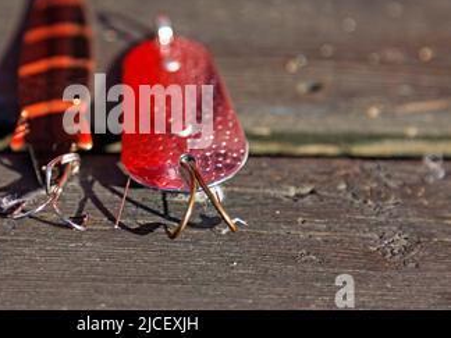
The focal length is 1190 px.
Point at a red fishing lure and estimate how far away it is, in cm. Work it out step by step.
Position in the image: (180, 118)
Opposite edges: (160, 18), (230, 227)
Apparent size = √((230 − 160)² + (227 − 18)²) = 220 px
True size ≈ 4.9 cm
Depth = focal length × true size ÷ apparent size = 1190 × 4.9 ÷ 220 = 26.5 cm
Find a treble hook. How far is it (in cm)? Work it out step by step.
Position in the image: (191, 199)
Opposite edges: (123, 195), (245, 221)
Apparent size = √((245 − 123)² + (221 − 195)²) = 125 px
True size ≈ 2.6 cm
Depth = focal length × true size ÷ apparent size = 1190 × 2.6 ÷ 125 = 24.8 cm
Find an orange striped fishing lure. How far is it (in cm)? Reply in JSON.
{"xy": [50, 79], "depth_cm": 28.3}
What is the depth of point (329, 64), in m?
0.30
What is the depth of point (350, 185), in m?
0.26
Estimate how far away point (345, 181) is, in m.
0.26
